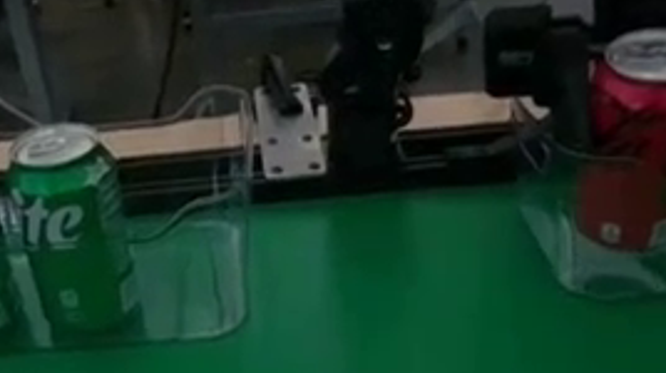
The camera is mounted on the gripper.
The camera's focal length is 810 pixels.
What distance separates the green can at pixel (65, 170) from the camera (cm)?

45.8 cm

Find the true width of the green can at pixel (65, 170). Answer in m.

0.062 m

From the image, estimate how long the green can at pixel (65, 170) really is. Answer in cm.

13.1 cm

